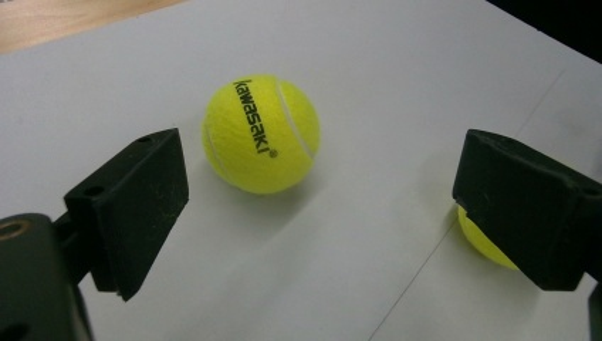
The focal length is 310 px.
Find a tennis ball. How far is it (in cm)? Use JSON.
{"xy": [260, 127], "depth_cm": 14.5}
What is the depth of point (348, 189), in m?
0.206
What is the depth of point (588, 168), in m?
0.265
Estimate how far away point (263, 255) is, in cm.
17.2
